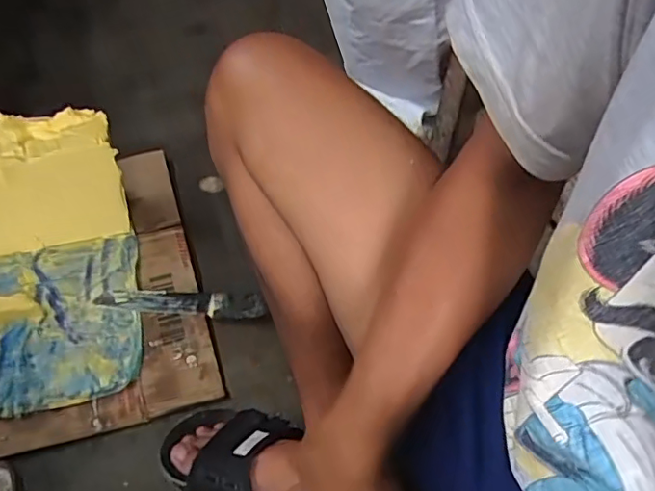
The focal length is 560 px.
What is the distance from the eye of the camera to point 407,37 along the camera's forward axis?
0.851m

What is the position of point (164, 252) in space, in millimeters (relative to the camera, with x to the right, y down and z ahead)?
(-251, 11, 858)

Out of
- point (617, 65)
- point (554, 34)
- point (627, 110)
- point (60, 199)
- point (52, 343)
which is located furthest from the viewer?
point (60, 199)

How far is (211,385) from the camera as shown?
702 mm

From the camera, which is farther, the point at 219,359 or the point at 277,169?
the point at 219,359

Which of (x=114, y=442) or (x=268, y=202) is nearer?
(x=268, y=202)

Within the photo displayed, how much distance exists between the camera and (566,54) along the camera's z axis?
28.0cm

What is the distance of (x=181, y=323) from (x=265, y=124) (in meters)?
0.407

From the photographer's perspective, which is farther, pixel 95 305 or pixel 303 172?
pixel 95 305

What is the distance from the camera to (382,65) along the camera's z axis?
0.922 metres

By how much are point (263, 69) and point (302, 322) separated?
0.220 meters

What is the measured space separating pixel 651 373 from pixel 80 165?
72.9 cm

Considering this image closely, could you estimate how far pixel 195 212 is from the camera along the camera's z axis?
96.9 centimetres

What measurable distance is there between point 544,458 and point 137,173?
2.725 ft

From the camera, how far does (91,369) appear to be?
2.309 ft

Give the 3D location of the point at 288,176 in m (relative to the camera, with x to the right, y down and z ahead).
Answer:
(-0.032, -0.056, 0.457)

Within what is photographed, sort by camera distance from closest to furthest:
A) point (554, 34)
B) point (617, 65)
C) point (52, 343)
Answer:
point (617, 65)
point (554, 34)
point (52, 343)

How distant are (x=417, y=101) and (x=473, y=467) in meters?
0.694

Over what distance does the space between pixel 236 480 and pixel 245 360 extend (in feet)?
0.585

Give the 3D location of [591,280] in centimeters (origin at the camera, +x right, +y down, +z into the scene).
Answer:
(12.3, 1.6, 26.0)

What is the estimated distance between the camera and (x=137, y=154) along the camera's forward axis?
99.9 cm

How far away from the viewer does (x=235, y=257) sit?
0.952m

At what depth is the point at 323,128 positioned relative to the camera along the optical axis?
0.455 meters
